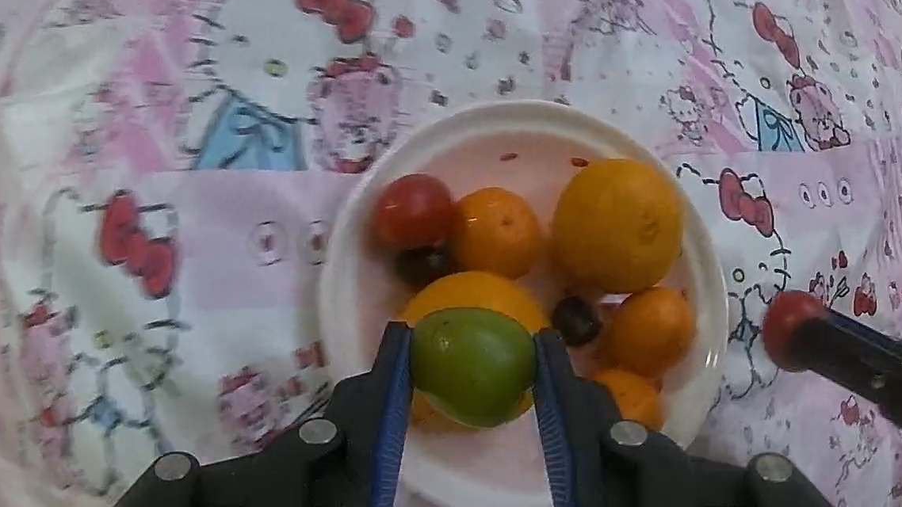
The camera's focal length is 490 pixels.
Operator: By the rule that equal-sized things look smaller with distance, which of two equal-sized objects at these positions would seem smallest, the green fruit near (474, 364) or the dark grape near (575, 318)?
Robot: the dark grape
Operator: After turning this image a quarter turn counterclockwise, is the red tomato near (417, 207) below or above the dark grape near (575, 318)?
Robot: below
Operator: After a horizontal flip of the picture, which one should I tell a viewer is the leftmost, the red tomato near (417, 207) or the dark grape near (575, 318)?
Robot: the dark grape
